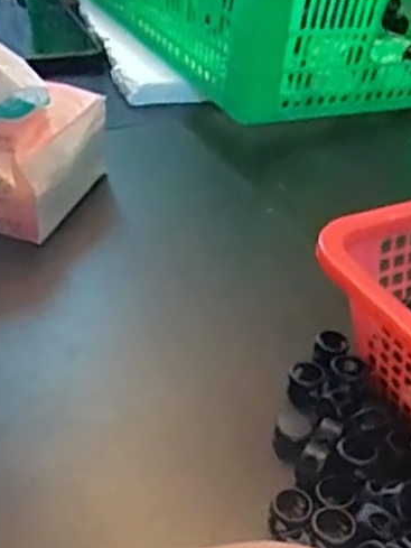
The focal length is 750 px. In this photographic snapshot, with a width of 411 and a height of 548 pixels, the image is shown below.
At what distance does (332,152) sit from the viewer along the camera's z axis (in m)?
0.565

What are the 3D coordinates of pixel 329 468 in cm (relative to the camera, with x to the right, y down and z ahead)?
(5.0, 7.9, 29.7)

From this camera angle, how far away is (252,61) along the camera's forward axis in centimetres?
52.0

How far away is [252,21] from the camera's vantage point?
0.506 m

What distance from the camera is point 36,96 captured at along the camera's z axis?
42.6 cm

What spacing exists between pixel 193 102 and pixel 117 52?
80 millimetres

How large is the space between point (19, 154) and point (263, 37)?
0.620ft

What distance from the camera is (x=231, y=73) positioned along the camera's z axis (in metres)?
0.538

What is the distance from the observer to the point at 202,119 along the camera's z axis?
0.596 metres

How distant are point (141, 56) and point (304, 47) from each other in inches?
5.66

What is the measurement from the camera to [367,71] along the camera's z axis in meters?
0.578

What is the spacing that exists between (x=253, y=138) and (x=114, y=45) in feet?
0.482

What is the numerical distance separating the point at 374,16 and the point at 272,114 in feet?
0.319

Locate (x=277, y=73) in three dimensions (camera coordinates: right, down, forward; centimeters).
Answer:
(4.8, -13.2, 52.6)

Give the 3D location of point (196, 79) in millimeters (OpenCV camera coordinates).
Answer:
(-6, -144, 589)

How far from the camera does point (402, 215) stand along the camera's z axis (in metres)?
0.342

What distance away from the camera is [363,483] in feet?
0.953
